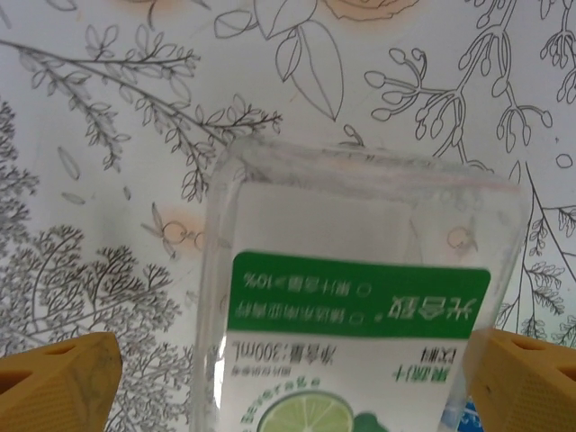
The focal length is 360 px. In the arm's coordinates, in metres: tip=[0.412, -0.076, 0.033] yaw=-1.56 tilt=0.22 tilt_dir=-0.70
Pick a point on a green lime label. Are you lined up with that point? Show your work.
Green lime label: pixel (360, 271)
Going straight down, the gripper lands at: (291, 348)
Error right in the image ≈ 0.010 m
Error up in the image ≈ 0.030 m
Image right, in the arm's axes = (cos(yaw), sin(yaw)) = (cos(-1.56), sin(-1.56)) = (0.011, -1.000)
Image up, in the arm's axes = (-sin(yaw), cos(yaw)) = (1.000, 0.011)
Move = error right × image right + error up × image up = 0.010 × (0.011, -1.000) + 0.030 × (1.000, 0.011) = (0.030, -0.010) m
Target = tip + move = (0.412, -0.076) + (0.030, -0.010) = (0.442, -0.086) m
Length of the move = √(0.030² + (-0.010)²) = 0.032 m
Lined up (within 0.02 m)? 0.032 ≥ 0.02, so no
